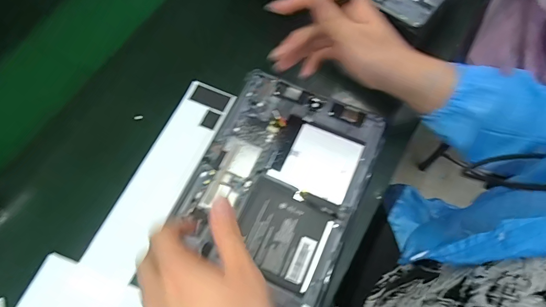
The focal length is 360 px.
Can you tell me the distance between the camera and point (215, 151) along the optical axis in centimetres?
40.1

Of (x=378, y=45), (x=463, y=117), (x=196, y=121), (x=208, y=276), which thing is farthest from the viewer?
(x=196, y=121)

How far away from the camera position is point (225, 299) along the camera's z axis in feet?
0.750

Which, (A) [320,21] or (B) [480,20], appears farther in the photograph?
(B) [480,20]

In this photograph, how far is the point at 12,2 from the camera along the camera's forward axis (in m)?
0.658

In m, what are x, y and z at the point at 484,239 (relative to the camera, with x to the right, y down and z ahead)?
(0.152, 0.062, 0.252)

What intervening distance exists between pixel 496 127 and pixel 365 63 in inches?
6.01

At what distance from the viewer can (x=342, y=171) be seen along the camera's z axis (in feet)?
1.266

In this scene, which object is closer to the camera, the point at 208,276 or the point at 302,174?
the point at 208,276

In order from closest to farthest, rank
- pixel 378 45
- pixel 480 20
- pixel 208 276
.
pixel 208 276
pixel 378 45
pixel 480 20

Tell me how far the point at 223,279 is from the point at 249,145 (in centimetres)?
19.3

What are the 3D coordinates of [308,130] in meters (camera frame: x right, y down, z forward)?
(0.040, -0.026, 0.407)

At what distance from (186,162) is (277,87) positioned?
5.49 inches

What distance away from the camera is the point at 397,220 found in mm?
544

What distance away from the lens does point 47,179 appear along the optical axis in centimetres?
45.1

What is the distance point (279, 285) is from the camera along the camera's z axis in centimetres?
34.3

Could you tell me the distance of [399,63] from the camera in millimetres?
337

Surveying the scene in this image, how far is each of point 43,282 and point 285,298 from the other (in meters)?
0.245

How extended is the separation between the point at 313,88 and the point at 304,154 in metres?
0.187

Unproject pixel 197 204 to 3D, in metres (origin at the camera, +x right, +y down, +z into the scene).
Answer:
(-0.078, 0.053, 0.381)

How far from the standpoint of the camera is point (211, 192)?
38.5 centimetres

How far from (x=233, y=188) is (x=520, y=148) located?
30.1cm

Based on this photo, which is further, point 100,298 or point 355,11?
point 100,298
